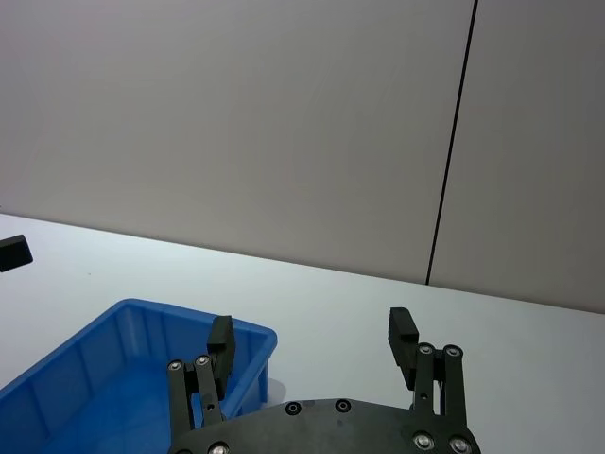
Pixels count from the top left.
Please report the distance between the lens and the point at (x=547, y=190). Answer: 0.473 m.
So how far away from us is the point at (x=144, y=436) in this picture? Answer: 0.329 m.
How far away does the point at (x=385, y=115) sit from the point where this was shot? Answer: 0.502 m.
How much is the distance from the point at (x=144, y=436) to the point at (x=384, y=226)? Answer: 0.401 m.
whether the point at (x=449, y=188) is farther from the viewer than the point at (x=355, y=409)
Answer yes or no. Answer: Yes.
